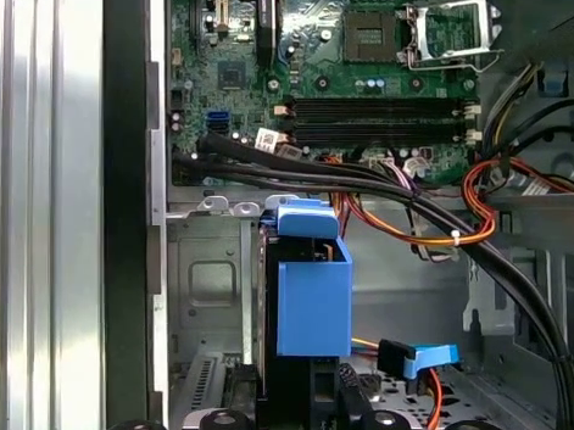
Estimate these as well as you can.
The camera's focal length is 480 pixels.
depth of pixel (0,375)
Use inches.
15.0 in
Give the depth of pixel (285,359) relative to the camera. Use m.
0.133 m
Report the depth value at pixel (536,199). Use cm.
30.7 cm
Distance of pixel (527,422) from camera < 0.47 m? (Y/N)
Y
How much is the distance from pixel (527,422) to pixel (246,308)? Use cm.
20.2 cm
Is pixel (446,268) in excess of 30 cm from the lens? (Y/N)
Y
